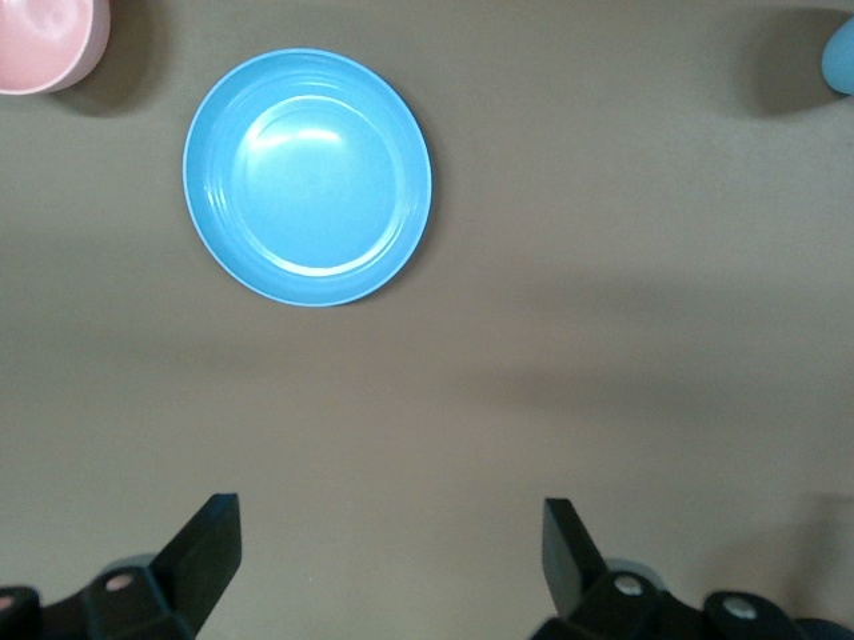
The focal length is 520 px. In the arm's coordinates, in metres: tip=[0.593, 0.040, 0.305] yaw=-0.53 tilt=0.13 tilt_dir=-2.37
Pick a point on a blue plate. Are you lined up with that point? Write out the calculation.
Blue plate: at (307, 176)
Where the gripper would land: (426, 307)
Gap right in the picture ≈ -0.097 m
Gap up in the picture ≈ 0.112 m
Picture right, in the arm's axes = (cos(yaw), sin(yaw)) = (cos(-0.53), sin(-0.53)) = (0.863, -0.506)
Picture up, in the arm's axes = (-sin(yaw), cos(yaw)) = (0.506, 0.863)
Move = gap right × picture right + gap up × picture up = -0.097 × (0.863, -0.506) + 0.112 × (0.506, 0.863) = (-0.027, 0.146) m
New position = tip + move = (0.593, 0.040) + (-0.027, 0.146) = (0.566, 0.186) m
Length of the move = √((-0.027)² + 0.146²) = 0.148 m
Lined up (within 0.02 m)? 0.148 ≥ 0.02, so no
